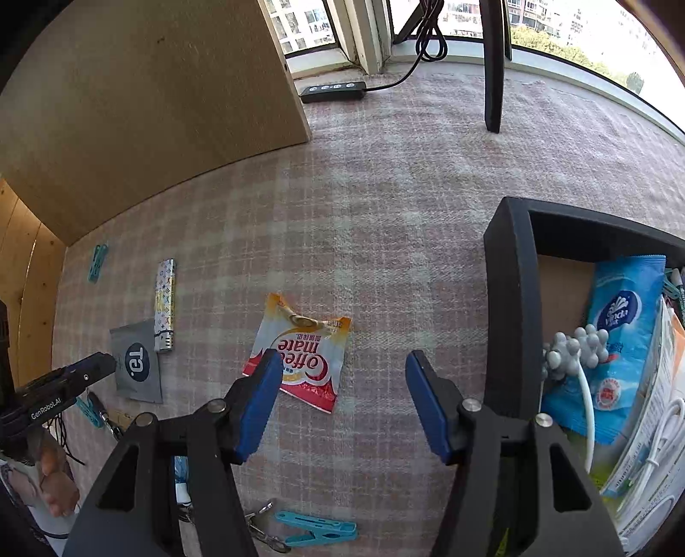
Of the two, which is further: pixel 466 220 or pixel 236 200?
pixel 236 200

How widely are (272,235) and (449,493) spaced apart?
8.47 inches

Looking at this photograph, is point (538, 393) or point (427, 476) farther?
point (427, 476)

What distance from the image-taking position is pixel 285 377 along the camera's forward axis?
0.15 meters

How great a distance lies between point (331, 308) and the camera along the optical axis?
0.16 metres

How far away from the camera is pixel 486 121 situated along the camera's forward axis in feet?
0.57

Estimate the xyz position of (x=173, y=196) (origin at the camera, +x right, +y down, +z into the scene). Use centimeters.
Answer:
(-18.7, -9.8, 23.3)

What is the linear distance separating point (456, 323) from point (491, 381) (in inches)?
1.61

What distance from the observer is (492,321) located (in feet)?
0.44

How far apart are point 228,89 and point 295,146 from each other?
0.270 feet

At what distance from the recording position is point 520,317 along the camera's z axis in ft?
0.32

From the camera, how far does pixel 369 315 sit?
15.7 centimetres

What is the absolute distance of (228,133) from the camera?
0.19m

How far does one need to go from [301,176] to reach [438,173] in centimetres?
10.7

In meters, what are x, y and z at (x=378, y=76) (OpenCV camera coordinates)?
(0.039, -0.232, 0.222)

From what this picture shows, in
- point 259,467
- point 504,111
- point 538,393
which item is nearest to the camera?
point 538,393

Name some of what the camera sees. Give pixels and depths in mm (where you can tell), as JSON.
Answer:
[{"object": "Coffee mate sachet", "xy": [304, 358], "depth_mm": 156}, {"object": "black power strip", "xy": [334, 91], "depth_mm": 208}, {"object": "black box", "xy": [510, 300], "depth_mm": 110}, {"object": "blue tissue pack", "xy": [617, 339]}, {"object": "white cable", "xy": [589, 411]}]

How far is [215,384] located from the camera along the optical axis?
0.540 ft
